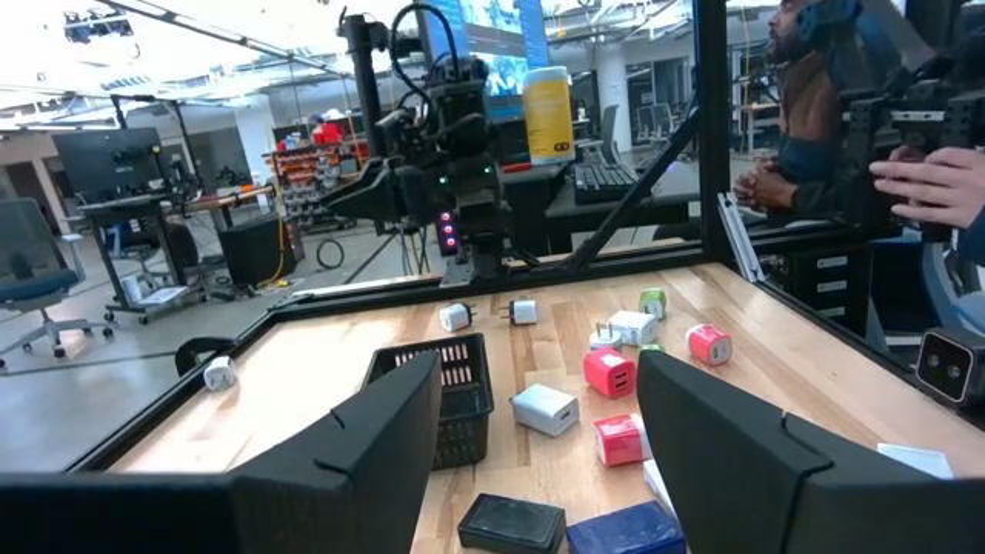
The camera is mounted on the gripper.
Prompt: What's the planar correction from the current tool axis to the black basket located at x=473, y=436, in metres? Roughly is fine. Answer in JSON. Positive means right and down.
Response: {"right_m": -0.03, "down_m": 0.19}

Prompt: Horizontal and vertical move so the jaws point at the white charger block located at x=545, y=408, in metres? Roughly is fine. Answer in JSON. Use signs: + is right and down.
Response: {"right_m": 0.03, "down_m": 0.19}

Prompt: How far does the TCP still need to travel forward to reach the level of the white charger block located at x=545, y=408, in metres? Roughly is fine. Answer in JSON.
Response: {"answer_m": 0.26}

